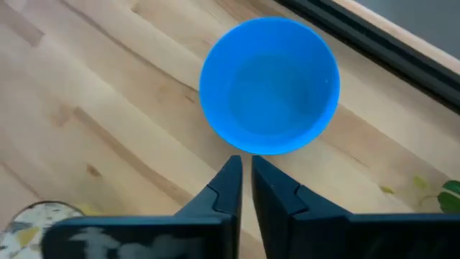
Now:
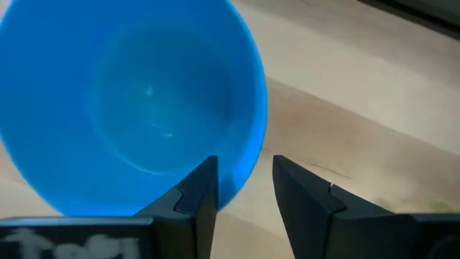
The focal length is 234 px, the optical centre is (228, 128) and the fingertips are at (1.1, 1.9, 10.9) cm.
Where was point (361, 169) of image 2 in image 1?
[375, 162]
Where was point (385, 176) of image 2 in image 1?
[389, 170]
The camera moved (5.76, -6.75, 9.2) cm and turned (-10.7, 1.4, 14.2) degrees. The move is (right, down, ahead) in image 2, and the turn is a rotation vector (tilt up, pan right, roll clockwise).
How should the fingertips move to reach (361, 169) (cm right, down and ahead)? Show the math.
Match in image 1: (375, 162)
Lens distortion: small
Without the rotation = (375, 162) rotated by (10.7, -1.4, -14.2) degrees = (366, 82)
Parallax in y = 82 - 169 = -87 px
Pixels from centre = 82 - 128 = -46 px
Depth = (focal length * move down - pixels from centre * move ahead) / parallax = (234 * (-6.75) - (-46) * 9.2) / (-87) = (-1579.5 - (-423.2)) / (-87) = -1156.3 / (-87) = 13.3 cm
Right of the camera = (x - centre x) * depth / focal length = (361 - 228) * 13.3 / 234 = 7.6 cm
Down from the camera = (y - centre y) * depth / focal length = (169 - 128) * 13.3 / 234 = 2.3 cm
From the fingertips = (right, down, depth) - fingertips = (7.6, 2.3, 13.3) - (1.1, 1.9, 10.9) = (6.5, 0.4, 2.4) cm
If I closed now, would that point be between the fingertips? no
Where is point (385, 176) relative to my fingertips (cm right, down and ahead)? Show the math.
Match in image 1: (389, 170)
Lens distortion: small
Without the rotation = (389, 170) rotated by (10.7, -1.4, -14.2) degrees = (381, 87)
Parallax in y = 87 - 176 = -89 px
Pixels from centre = 87 - 128 = -41 px
Depth = (focal length * move down - pixels from centre * move ahead) / parallax = (234 * (-6.75) - (-41) * 9.2) / (-89) = (-1579.5 - (-377.2)) / (-89) = -1202.3 / (-89) = 13.5 cm
Right of the camera = (x - centre x) * depth / focal length = (385 - 228) * 13.5 / 234 = 9.1 cm
Down from the camera = (y - centre y) * depth / focal length = (176 - 128) * 13.5 / 234 = 2.8 cm
From the fingertips = (right, down, depth) - fingertips = (9.1, 2.8, 13.5) - (1.1, 1.9, 10.9) = (8.0, 0.9, 2.6) cm
If I closed now, would that point be between the fingertips? no
